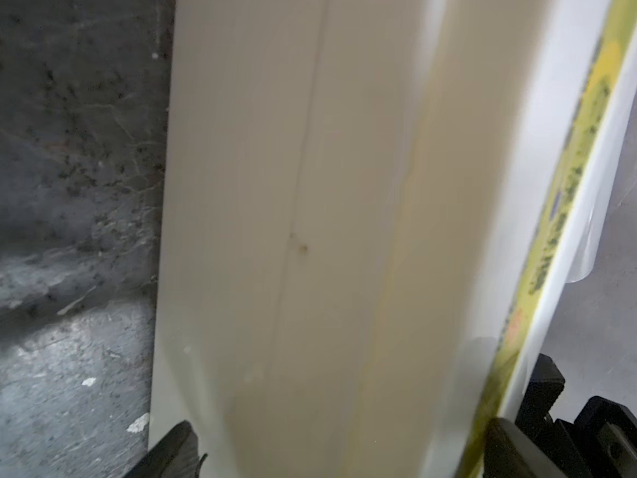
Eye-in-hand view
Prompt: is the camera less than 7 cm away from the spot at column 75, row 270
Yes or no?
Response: No

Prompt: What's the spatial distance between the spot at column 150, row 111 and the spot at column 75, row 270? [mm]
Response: That's roughly 46 mm.

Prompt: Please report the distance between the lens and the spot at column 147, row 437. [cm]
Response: Approximately 14.0 cm.

